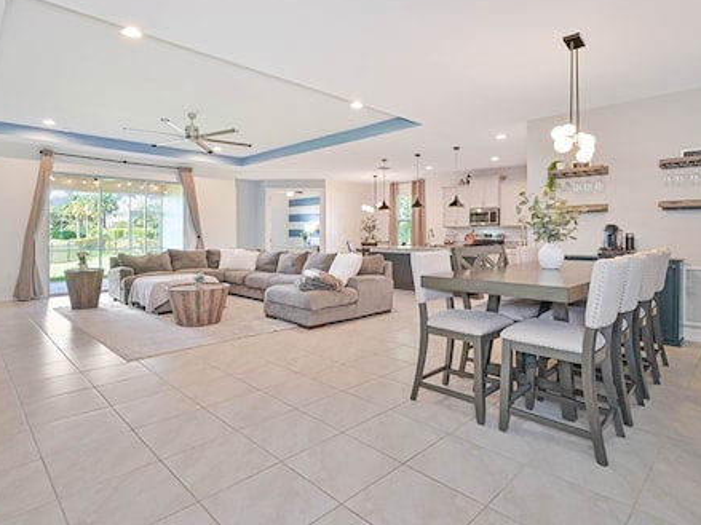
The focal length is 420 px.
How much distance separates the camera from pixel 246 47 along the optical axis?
3.29m

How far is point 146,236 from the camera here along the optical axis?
8.94 metres

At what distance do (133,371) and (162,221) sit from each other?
6371 mm

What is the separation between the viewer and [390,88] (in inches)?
170

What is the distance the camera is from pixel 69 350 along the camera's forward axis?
4.16 metres

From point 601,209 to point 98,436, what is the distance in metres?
5.35

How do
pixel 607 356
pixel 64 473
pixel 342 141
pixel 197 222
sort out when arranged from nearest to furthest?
pixel 64 473 → pixel 607 356 → pixel 342 141 → pixel 197 222

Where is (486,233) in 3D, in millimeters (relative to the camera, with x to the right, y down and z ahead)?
(3249, -730, 10287)

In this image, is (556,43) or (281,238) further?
(281,238)

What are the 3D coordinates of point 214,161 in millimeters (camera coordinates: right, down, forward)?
(-3019, -2248, 9096)

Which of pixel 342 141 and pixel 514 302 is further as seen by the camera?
pixel 342 141

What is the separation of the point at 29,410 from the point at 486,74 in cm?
452

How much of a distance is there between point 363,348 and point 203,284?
8.19 ft

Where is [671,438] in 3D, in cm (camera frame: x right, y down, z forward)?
(180, 98, 250)

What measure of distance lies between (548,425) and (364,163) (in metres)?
7.30

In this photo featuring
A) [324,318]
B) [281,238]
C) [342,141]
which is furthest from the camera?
[281,238]

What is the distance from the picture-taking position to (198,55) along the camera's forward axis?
3.79 m

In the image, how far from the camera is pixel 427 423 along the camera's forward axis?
264 centimetres

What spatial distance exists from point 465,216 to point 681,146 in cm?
599

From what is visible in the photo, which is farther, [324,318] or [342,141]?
[342,141]

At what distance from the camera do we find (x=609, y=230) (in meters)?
4.82

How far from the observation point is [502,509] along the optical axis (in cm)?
185

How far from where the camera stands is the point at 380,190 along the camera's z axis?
13.0 meters
